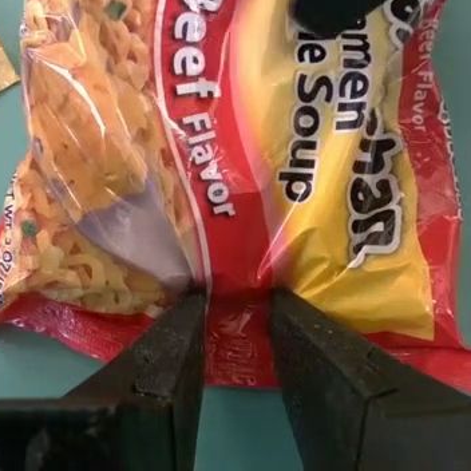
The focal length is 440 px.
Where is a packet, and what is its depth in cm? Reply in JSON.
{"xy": [237, 171], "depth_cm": 9.4}
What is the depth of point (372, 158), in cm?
10.0
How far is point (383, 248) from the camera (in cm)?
9.8
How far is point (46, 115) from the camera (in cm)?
9.9
